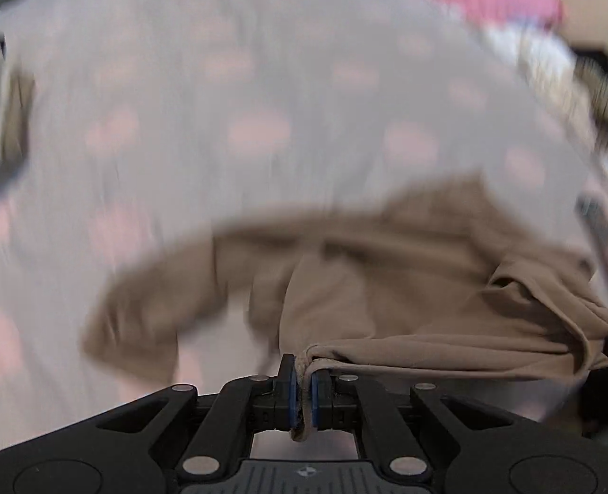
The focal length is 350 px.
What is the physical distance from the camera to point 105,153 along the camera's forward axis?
0.354 meters

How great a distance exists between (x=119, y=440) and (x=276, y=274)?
0.673 feet

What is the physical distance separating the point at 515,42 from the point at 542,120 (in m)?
0.266

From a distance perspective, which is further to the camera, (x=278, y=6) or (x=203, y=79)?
(x=278, y=6)

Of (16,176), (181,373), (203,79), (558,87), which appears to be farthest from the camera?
(558,87)

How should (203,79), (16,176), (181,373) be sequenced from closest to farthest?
(181,373)
(16,176)
(203,79)

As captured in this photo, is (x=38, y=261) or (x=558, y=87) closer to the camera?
(x=38, y=261)

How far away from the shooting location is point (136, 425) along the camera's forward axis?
0.245 ft

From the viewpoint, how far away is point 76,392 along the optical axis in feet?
0.754

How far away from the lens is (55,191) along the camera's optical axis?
0.322m

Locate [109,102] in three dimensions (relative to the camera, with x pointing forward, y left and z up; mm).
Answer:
(402, 261, 203)

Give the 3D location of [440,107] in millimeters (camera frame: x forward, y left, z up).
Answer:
(450, -191, 202)

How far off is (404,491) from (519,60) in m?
0.839

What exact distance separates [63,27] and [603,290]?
44.31 inches

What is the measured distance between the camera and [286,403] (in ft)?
0.307

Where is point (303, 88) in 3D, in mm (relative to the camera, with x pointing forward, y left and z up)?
(435, 1, 210)

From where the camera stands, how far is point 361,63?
48.7 cm

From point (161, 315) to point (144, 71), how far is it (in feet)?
1.275

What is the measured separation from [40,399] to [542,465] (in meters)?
0.336

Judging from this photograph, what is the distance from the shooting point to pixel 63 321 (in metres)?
0.256

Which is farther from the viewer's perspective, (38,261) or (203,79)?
(203,79)

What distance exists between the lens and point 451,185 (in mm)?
362

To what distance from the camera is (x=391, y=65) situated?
1.627 ft
